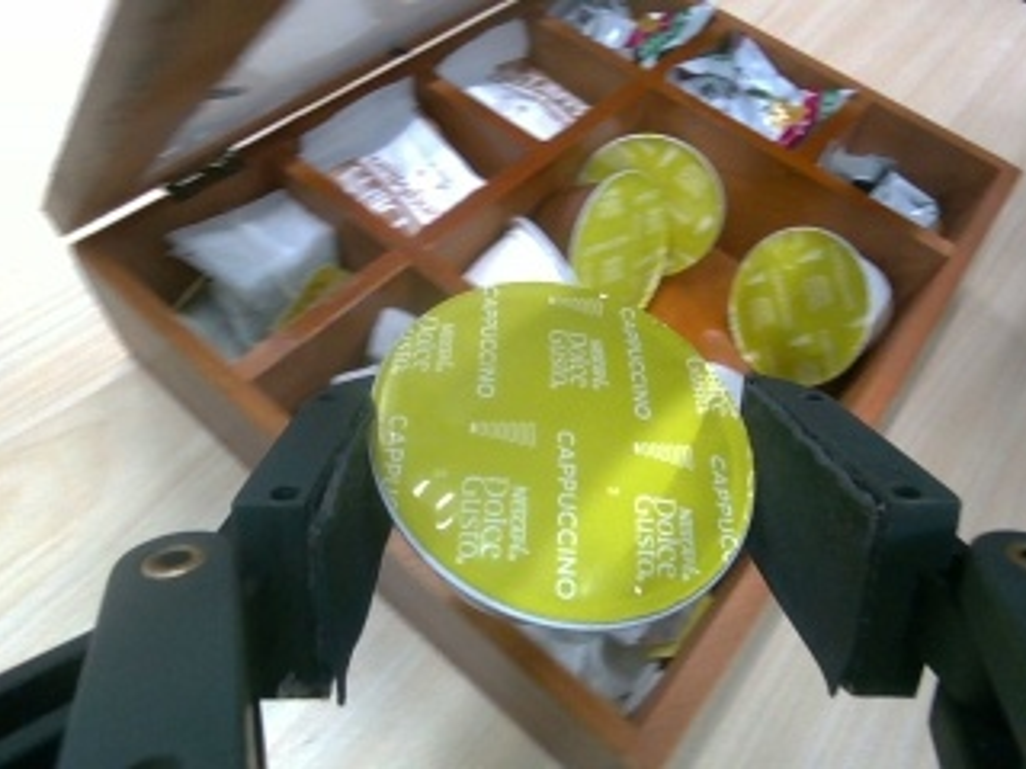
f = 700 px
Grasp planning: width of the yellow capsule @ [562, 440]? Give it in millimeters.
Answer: Maybe 45 mm.
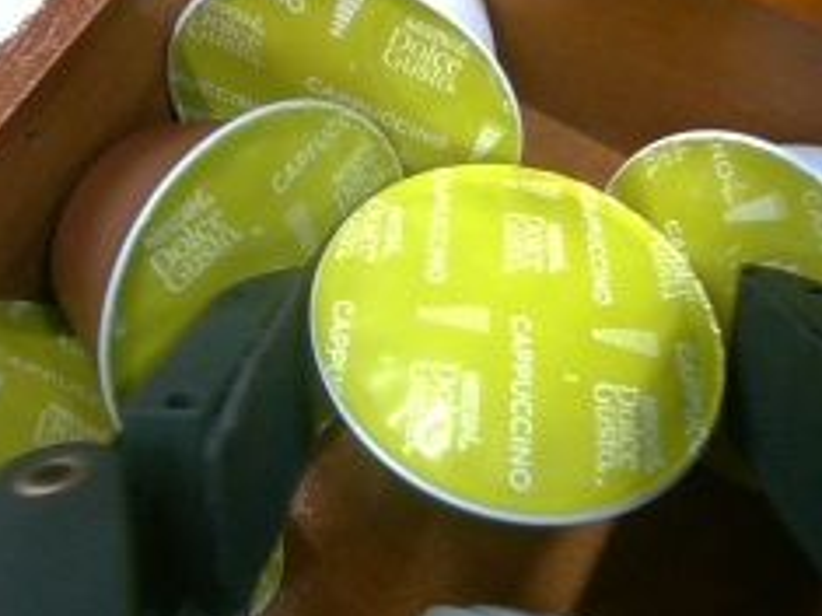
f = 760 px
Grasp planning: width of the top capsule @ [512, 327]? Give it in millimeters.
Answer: Maybe 48 mm.
